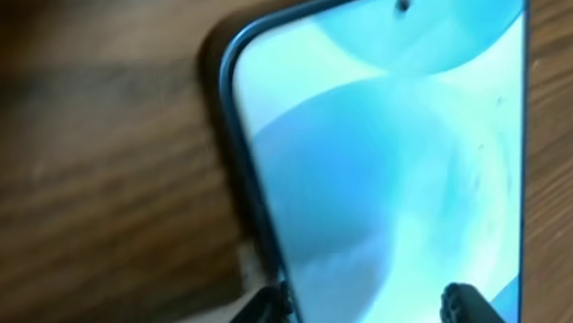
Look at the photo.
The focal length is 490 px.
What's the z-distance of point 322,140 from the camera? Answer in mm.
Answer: About 91 millimeters.
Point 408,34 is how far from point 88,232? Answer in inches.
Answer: Just about 2.6 inches.
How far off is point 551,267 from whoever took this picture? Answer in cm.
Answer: It's roughly 17.7 centimeters from the lens.
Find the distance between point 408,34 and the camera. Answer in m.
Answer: 0.092 meters from the camera.
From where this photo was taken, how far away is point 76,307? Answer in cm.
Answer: Somewhere near 8.7 centimeters.
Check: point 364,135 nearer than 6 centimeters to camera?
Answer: no
